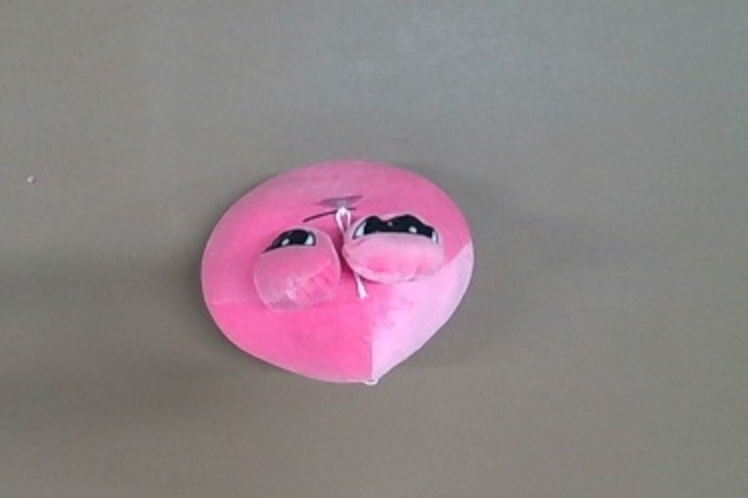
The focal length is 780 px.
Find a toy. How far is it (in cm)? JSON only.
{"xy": [335, 267], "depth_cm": 43.4}
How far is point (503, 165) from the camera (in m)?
0.599
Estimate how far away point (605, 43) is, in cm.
57.9
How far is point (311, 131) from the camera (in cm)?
60.0
